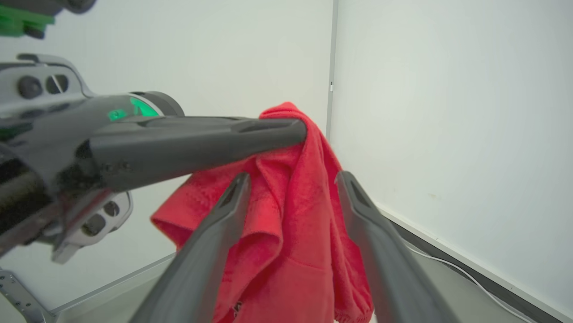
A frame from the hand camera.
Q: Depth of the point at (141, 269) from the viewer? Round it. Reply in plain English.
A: In this image, the depth of the point at (141, 269) is roughly 54 cm.
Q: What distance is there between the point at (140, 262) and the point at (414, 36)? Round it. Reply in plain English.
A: The point at (414, 36) lies at a distance from the point at (140, 262) of about 88 cm.
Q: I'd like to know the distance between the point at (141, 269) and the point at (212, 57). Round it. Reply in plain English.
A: A string stretched from the point at (141, 269) to the point at (212, 57) would measure 54 cm.
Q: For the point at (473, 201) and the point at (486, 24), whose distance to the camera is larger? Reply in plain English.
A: Measured from the camera, the farther of the point at (473, 201) and the point at (486, 24) is the point at (473, 201).
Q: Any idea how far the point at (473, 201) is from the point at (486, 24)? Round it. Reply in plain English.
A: The straight-line distance between the point at (473, 201) and the point at (486, 24) is 38 cm.
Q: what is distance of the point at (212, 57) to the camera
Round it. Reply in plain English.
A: Seen from the camera, the point at (212, 57) lies at a depth of 48 cm.
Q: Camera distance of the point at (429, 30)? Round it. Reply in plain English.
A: The point at (429, 30) is at a depth of 51 cm.
